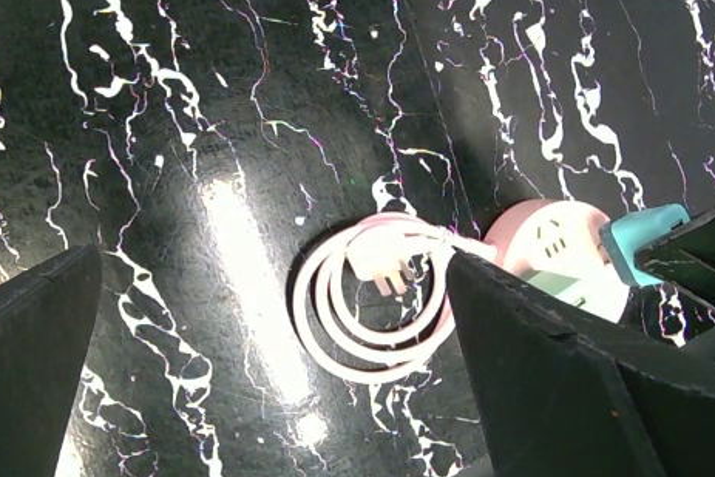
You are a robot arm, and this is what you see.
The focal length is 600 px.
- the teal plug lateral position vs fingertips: 8 inches to the right
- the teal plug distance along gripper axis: 5 inches
